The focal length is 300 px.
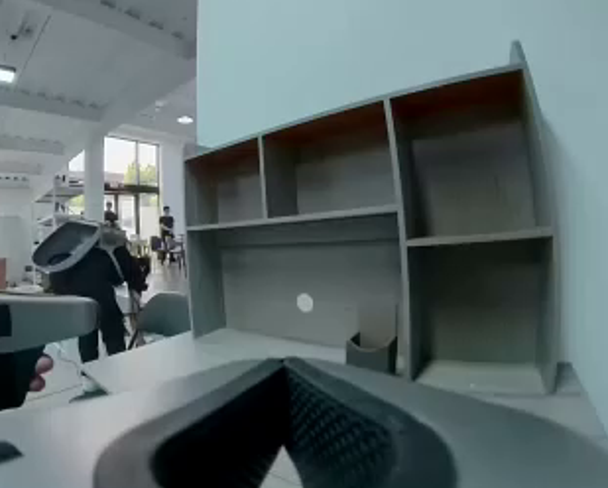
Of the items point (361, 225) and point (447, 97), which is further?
point (361, 225)

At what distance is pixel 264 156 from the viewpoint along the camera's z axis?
0.664 metres

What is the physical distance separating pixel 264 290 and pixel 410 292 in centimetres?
44.8

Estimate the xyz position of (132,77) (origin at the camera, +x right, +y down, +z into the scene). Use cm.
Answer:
(-184.3, -177.3, 260.0)

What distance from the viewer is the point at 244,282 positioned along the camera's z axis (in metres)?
0.886

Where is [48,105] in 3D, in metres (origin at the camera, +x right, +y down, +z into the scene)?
(-2.975, -1.562, 2.519)

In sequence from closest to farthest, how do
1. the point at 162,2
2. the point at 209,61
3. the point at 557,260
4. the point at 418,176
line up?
the point at 557,260 → the point at 418,176 → the point at 209,61 → the point at 162,2

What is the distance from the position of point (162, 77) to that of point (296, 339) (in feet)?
9.858

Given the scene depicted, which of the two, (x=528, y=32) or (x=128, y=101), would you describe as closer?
(x=528, y=32)

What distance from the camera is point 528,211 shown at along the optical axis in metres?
0.523

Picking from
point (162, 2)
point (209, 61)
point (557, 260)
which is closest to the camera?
point (557, 260)

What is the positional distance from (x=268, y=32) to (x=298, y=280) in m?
0.761

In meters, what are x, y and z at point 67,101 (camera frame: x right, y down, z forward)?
(-2.851, -1.678, 2.709)

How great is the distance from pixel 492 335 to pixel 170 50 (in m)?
2.757

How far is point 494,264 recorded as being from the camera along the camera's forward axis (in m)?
0.562

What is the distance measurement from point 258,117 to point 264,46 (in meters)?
0.236

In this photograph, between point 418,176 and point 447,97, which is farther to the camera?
point 418,176

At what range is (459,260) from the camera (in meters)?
0.595

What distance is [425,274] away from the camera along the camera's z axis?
630 mm

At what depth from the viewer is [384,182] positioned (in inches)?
26.00

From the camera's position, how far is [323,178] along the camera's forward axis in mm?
735

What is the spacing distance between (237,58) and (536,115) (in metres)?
0.863

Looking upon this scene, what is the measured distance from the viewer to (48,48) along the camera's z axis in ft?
5.710
